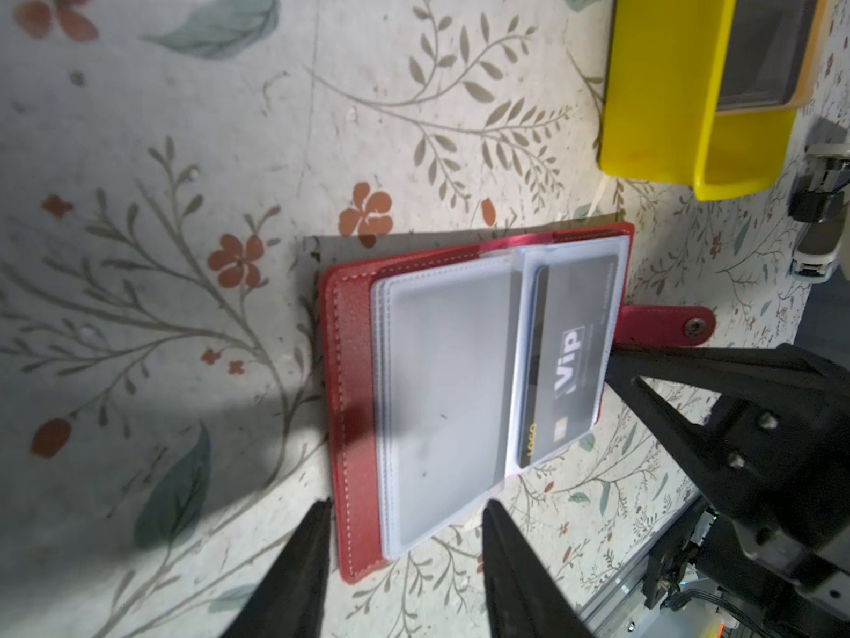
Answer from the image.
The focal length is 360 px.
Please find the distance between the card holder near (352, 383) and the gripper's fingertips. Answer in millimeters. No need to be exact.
36 mm

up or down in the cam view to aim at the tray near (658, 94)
Up

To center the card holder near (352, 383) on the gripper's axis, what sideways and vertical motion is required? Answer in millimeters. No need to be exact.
Left 14 mm, up 27 mm

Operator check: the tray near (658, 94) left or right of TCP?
Right

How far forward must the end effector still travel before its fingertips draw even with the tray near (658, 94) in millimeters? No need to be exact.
84 mm

